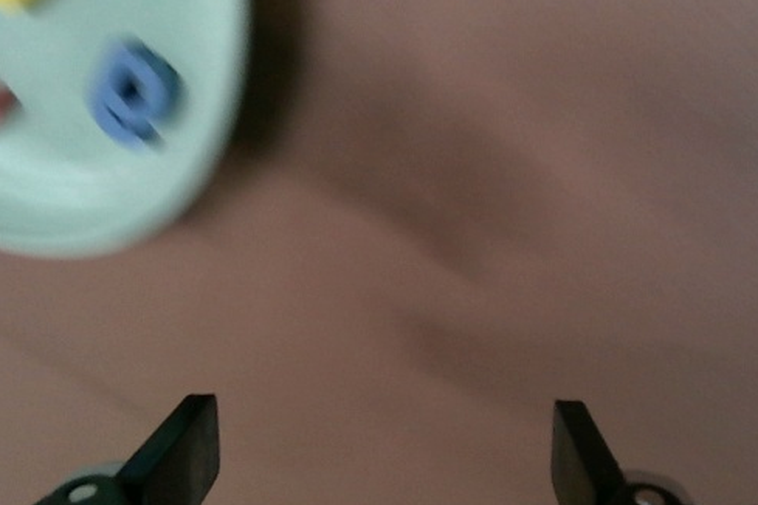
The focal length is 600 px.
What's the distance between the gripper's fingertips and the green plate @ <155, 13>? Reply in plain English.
From the fingertips, the distance to the green plate @ <155, 13> comes to 14.4cm.
